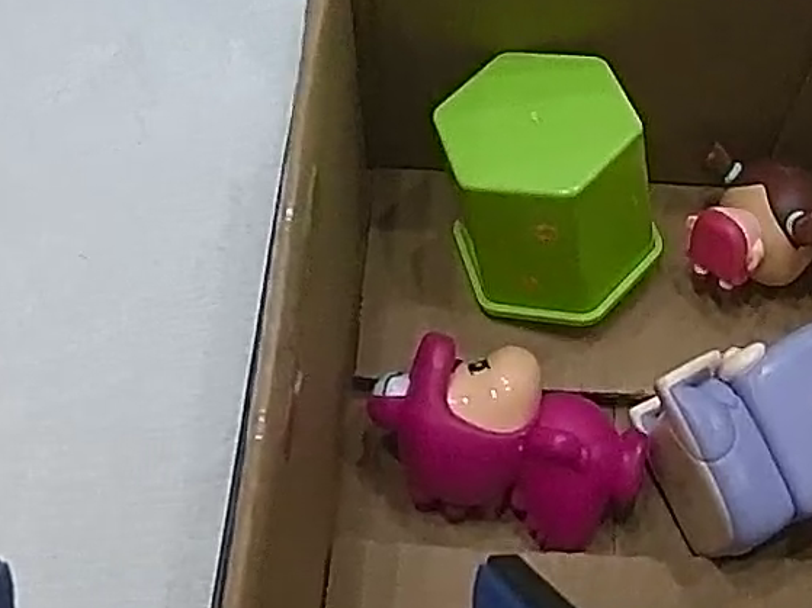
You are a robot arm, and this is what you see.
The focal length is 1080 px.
> If the green hexagonal block at (545, 140) were slid to the brown toy, which way would it move in the image, down or up?
Down.
> Compared with the brown toy, is the green hexagonal block at (545, 140) on the right or the left in the picture?
Left.
> If the robot picked up the green hexagonal block at (545, 140) and carried it over to the pink figurine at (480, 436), would it move up or down in the image?
Down.
> Keeping the pink figurine where it is, which way must the brown toy be moved to reach it, right or left?
Left.
